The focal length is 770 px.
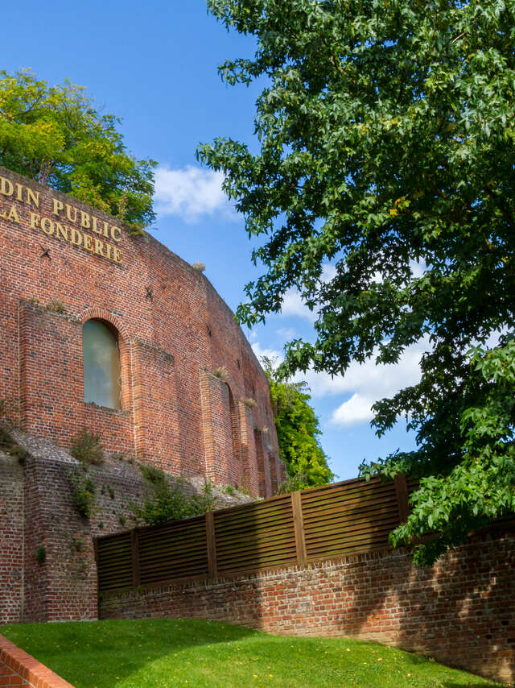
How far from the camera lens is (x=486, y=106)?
8391 mm

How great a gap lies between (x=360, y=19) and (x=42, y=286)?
1079 cm

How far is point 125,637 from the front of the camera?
11.3 metres

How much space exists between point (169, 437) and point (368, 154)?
1224 cm

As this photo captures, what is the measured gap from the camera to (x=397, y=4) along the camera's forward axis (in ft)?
32.4

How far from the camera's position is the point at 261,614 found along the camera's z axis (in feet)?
43.0

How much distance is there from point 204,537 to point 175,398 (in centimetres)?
746

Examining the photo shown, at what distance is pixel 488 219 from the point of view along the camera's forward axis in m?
9.77

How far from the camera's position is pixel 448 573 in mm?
11438

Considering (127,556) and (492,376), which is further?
(127,556)

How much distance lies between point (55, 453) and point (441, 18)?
11165mm

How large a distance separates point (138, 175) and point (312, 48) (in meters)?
22.8

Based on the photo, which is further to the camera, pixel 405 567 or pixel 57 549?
pixel 57 549

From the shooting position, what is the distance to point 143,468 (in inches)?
736

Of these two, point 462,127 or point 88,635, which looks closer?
point 462,127

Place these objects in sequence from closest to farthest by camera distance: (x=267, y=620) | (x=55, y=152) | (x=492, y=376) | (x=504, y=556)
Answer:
(x=492, y=376)
(x=504, y=556)
(x=267, y=620)
(x=55, y=152)

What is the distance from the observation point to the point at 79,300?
757 inches

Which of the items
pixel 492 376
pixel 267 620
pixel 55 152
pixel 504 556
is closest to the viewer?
pixel 492 376

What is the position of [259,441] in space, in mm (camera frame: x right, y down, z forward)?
(78, 3739, 29812)

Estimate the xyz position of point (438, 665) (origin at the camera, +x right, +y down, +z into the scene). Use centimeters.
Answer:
(259, 459, 1105)

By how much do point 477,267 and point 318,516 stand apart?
18.3 ft

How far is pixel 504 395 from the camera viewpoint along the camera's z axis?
858 cm

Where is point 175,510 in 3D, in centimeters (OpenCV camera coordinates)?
(-170, 342, 1591)
